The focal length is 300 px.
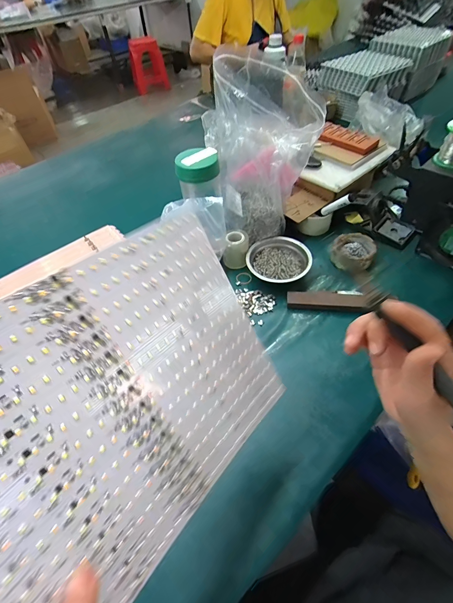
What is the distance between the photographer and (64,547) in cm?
20.4

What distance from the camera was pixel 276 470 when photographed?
1.322ft

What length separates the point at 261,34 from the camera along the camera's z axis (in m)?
1.655

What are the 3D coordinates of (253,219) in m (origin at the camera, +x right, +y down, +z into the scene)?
(0.057, -0.172, 0.628)

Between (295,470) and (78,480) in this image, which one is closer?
(78,480)

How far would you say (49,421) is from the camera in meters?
0.204

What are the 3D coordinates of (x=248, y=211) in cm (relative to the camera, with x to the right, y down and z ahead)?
(4.5, -18.7, 62.1)

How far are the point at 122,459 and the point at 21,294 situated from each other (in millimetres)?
144

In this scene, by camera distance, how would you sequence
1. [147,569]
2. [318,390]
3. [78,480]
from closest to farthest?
1. [78,480]
2. [147,569]
3. [318,390]

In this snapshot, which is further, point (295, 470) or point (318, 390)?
point (318, 390)

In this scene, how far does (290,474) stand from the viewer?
40.1 cm

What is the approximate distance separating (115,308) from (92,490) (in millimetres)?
134

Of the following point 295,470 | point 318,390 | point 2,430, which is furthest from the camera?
point 318,390

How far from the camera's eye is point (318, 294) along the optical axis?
0.569m

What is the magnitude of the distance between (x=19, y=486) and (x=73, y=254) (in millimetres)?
461

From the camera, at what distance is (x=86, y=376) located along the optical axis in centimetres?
22.3

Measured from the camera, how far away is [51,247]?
2.571 feet

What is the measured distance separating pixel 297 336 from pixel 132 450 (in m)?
0.364

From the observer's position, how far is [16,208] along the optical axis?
85.7cm

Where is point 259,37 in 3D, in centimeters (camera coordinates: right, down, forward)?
(18.2, -145.2, 165.1)

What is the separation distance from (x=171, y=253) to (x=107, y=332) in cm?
9.0

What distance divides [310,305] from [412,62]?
1479 millimetres

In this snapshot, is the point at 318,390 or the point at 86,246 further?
the point at 86,246
